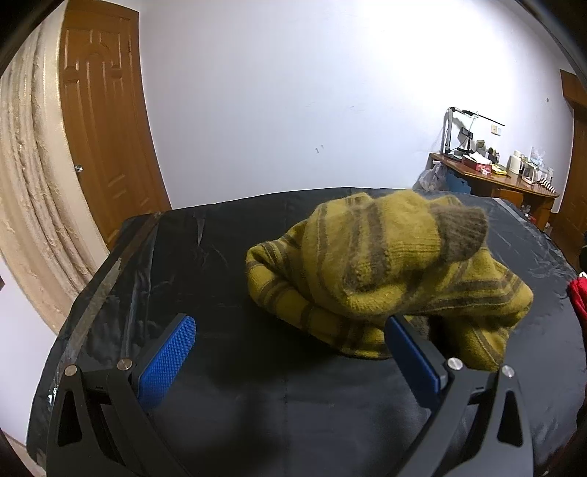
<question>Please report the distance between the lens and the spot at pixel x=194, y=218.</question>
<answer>49.7cm</answer>
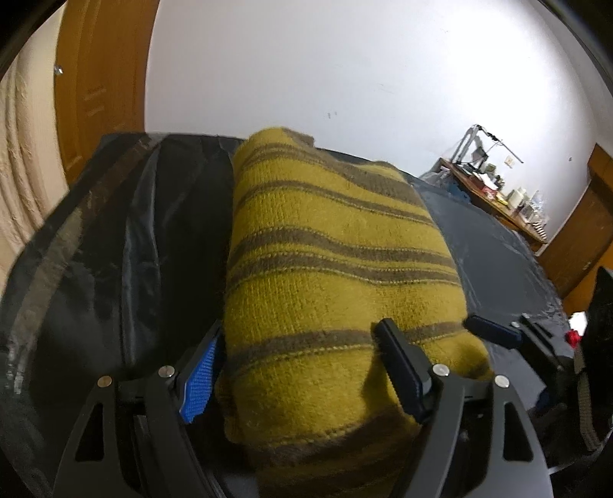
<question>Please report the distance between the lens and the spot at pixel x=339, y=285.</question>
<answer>11.8cm</answer>
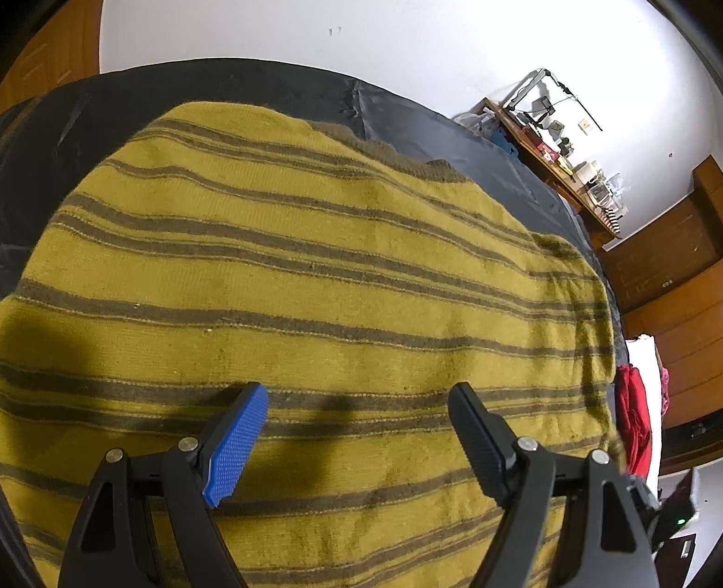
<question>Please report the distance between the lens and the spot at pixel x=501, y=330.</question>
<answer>22.7cm</answer>
